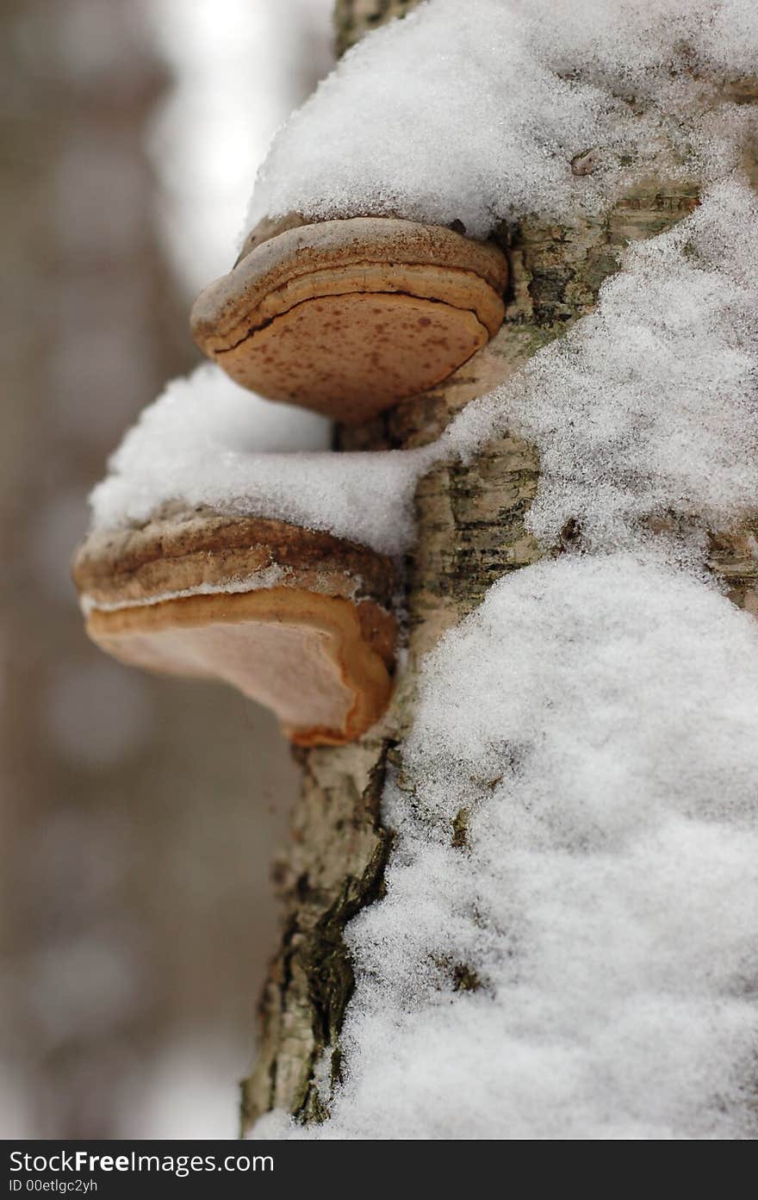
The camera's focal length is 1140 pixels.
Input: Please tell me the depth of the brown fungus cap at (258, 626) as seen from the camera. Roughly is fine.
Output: I'd say 33 cm.
